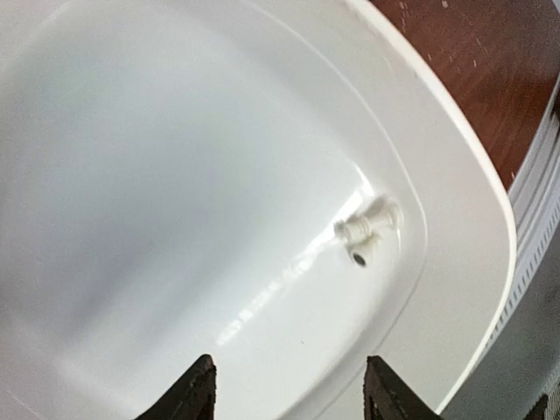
depth to pixel [61, 48] (cm): 12.2
camera depth of pixel [382, 381] (cm): 7.4
viewer distance to pixel [186, 194] (cm): 15.7
sensor-to-pixel [526, 270] distance (cm): 26.4
estimated depth of pixel [274, 87] (cm): 16.1
pixel [192, 233] to pixel [186, 194] straight line (cm): 2.2
pixel [328, 130] observed depth (cm): 17.2
pixel [192, 233] distance to camera (cm): 16.0
